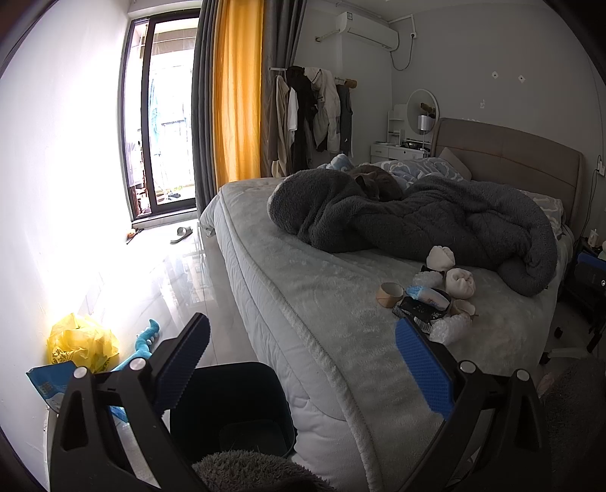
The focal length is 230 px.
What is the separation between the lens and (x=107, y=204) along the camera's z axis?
128.7cm

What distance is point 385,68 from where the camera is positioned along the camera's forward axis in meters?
2.053

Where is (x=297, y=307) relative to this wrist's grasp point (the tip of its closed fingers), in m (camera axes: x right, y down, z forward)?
(-0.005, 0.054, 0.229)

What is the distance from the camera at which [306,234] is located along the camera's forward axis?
53.7 cm

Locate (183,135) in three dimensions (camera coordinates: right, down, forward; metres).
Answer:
(-1.142, -1.115, 1.843)

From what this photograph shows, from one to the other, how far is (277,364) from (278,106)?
72.42 inches

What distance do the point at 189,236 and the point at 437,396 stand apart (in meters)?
1.849

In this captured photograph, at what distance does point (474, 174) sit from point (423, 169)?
3.406 feet

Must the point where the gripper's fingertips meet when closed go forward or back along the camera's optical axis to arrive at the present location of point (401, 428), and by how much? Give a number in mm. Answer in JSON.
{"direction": "forward", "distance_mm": 41}

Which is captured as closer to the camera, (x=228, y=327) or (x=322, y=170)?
(x=322, y=170)

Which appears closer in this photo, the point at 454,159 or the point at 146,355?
the point at 146,355

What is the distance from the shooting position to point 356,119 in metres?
2.233

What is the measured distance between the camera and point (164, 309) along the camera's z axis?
938 millimetres

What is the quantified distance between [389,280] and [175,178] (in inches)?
90.00

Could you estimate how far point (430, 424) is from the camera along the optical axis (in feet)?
0.538

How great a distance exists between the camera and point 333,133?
1.975 metres

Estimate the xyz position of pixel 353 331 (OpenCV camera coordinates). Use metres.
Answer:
(0.071, 0.108, 0.293)

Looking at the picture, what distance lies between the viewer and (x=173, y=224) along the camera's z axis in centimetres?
189.0

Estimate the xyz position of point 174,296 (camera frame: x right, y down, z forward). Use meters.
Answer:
(-0.633, 0.231, 1.029)

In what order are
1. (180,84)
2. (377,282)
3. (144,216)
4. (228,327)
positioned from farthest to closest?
(144,216)
(180,84)
(228,327)
(377,282)

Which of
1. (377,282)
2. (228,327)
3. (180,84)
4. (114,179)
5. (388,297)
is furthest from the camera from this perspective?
(180,84)

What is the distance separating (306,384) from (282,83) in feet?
6.494

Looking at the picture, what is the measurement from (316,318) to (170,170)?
2278 millimetres

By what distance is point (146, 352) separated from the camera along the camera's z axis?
0.659 metres

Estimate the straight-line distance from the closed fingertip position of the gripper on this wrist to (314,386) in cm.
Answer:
18.8

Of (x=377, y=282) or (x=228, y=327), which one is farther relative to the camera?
(x=228, y=327)

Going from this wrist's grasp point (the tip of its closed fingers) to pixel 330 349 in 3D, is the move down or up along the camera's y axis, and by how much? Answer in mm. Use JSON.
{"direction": "down", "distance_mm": 90}
